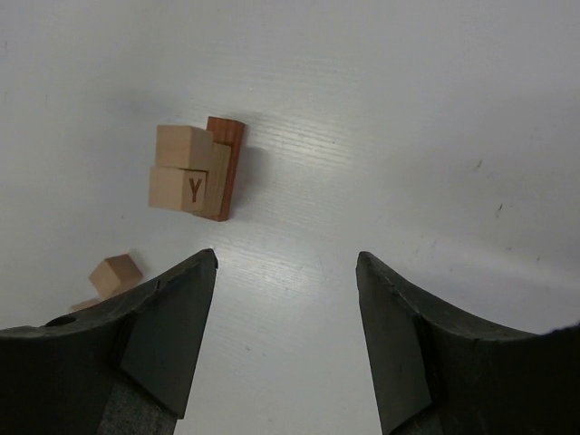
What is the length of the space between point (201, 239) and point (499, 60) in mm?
283

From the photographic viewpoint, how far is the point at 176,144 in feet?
0.827

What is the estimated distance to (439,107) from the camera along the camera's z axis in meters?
0.265

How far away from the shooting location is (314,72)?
293 millimetres

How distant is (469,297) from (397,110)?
0.503 ft

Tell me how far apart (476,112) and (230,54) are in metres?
0.210

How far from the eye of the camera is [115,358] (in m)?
0.071

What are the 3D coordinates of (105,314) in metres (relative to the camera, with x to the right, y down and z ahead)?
(-0.044, 0.023, 0.081)

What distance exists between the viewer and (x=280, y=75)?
0.302 m

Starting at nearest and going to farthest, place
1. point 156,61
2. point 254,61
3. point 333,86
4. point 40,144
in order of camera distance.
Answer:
point 333,86, point 254,61, point 156,61, point 40,144

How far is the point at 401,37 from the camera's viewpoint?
10.63 inches

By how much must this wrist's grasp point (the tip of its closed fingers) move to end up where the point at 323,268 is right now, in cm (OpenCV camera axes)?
(2.7, 2.6, 15.2)

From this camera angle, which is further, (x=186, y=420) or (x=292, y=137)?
(x=186, y=420)

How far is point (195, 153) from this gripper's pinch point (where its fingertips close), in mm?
143

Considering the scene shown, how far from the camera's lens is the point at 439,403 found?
6.4 cm

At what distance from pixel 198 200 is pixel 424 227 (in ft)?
0.575

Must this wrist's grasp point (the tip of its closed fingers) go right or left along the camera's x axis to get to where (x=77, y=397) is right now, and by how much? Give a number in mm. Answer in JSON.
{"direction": "left", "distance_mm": 33}

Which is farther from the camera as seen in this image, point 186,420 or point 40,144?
point 40,144

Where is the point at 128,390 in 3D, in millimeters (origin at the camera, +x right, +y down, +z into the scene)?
(-37, 38, 76)

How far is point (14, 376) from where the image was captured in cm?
5.0

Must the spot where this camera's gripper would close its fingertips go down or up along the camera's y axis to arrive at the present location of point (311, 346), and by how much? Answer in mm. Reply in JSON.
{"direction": "down", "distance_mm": 96}

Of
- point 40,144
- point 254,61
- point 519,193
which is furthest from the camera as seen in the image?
point 40,144

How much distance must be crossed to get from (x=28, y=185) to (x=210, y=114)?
249 mm

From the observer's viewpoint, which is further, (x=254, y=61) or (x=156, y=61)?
(x=156, y=61)

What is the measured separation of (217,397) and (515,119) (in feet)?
1.149

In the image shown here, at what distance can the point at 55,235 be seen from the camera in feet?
1.296

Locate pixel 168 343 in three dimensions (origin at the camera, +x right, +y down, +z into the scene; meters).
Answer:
(-0.036, 0.035, 0.098)
